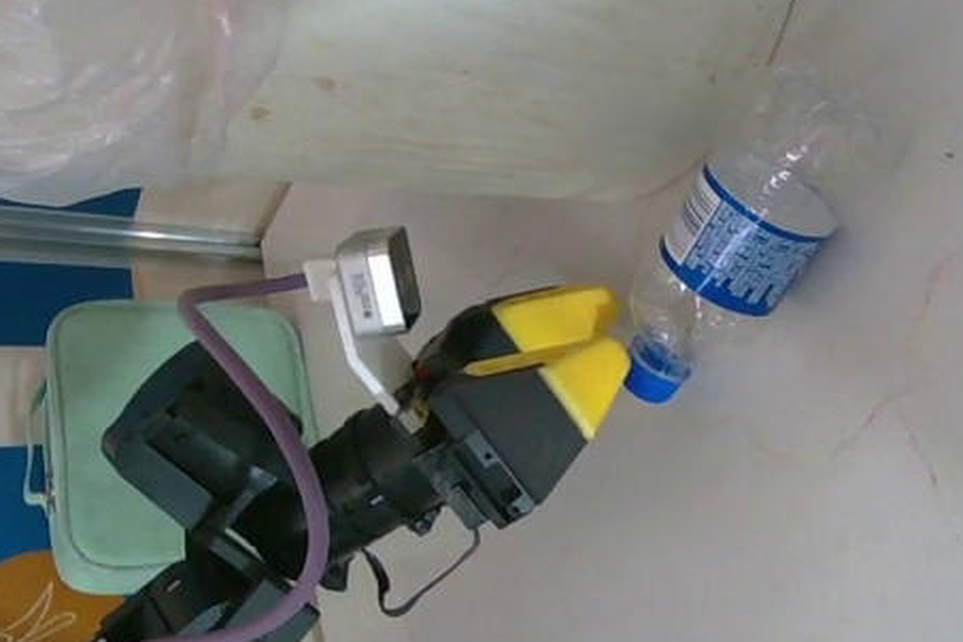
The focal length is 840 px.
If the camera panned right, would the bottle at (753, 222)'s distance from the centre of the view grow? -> No.
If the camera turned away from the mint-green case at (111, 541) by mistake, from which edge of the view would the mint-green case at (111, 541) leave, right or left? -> Left.
